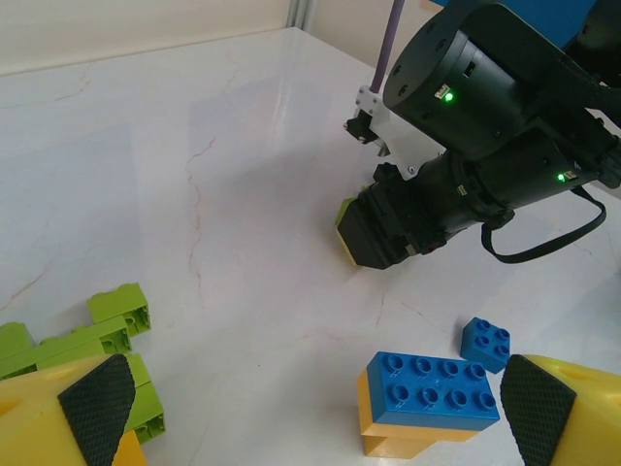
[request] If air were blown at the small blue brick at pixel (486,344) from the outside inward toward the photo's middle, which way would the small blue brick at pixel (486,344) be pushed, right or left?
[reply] Left
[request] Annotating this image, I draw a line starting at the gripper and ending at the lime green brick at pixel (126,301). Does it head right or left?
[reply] Left
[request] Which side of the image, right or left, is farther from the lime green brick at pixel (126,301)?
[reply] Right
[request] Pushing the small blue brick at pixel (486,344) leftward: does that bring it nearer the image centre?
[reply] Yes
